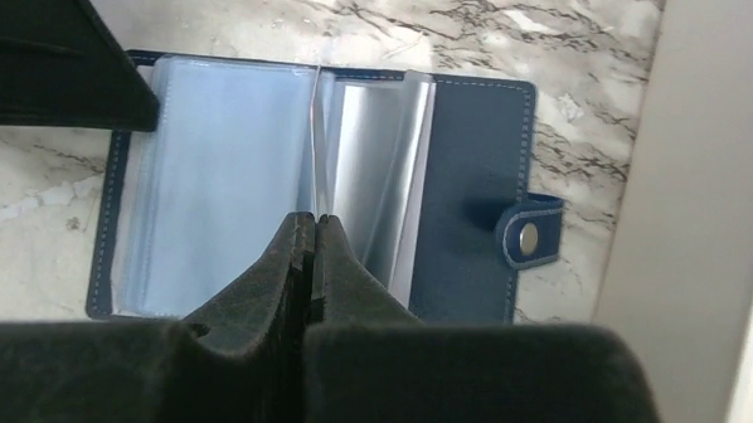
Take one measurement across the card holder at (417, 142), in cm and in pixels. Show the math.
Real size ≈ 16.8 cm
Edge pixels: (104, 184), (560, 217)
Apparent size = √((560 − 104)² + (217 − 184)²) = 457 px
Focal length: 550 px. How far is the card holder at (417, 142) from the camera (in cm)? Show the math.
Depth = focal length × real size ÷ apparent size = 550 × 16.8 ÷ 457 = 20.2 cm
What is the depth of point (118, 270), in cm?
20.7
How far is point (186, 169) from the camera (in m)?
0.202
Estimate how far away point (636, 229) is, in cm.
19.1
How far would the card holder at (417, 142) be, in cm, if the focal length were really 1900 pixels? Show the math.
Depth = focal length × real size ÷ apparent size = 1900 × 16.8 ÷ 457 = 69.8 cm
